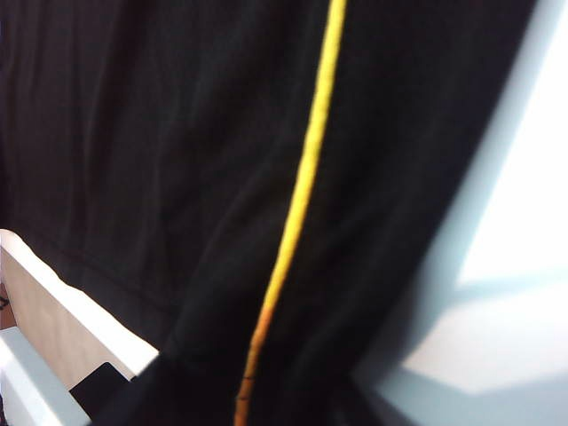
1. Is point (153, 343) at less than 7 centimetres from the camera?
Nope.
